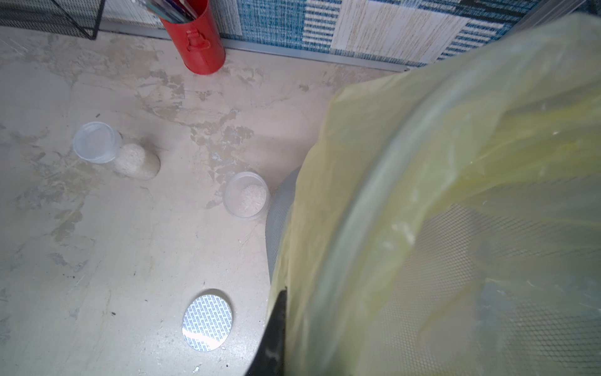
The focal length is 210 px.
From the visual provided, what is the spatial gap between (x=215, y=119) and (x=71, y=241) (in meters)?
0.33

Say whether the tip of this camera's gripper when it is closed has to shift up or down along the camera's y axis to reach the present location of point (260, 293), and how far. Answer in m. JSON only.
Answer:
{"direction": "down", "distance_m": 0.133}

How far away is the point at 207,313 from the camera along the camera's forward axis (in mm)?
373

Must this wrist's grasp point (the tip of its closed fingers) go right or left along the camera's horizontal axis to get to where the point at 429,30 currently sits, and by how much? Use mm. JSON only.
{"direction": "right", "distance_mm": 281}

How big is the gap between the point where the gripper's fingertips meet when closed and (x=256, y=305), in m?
0.34

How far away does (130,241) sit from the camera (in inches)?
15.32

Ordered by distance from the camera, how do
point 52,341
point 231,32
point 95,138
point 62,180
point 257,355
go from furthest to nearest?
point 231,32 > point 62,180 > point 52,341 > point 95,138 > point 257,355

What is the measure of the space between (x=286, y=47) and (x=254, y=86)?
0.441 ft

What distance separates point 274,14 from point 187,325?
59.0 centimetres

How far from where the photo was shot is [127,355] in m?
0.35

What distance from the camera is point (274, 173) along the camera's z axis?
43.4 cm

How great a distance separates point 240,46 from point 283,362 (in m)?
0.57

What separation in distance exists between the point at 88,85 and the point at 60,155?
0.15 meters

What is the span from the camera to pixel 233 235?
0.41 meters

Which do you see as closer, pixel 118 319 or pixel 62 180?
pixel 118 319

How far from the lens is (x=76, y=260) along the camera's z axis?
376 mm

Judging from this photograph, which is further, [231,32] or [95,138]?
[231,32]

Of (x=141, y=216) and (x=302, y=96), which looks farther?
(x=302, y=96)

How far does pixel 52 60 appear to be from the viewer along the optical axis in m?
0.45

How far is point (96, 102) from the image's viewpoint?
43.6 centimetres

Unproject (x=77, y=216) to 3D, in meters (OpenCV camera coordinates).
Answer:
(-0.408, 0.052, 0.391)

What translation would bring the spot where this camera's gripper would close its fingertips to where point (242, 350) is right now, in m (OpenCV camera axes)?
(-0.096, 0.218, 0.274)

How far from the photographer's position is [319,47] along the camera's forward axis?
0.51 m

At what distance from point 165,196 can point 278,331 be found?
421mm

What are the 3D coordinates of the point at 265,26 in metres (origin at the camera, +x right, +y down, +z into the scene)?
(-0.072, -0.335, 0.475)

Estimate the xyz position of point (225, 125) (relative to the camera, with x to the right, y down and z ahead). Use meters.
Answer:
(-0.151, -0.119, 0.446)

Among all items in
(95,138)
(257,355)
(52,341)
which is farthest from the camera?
(52,341)
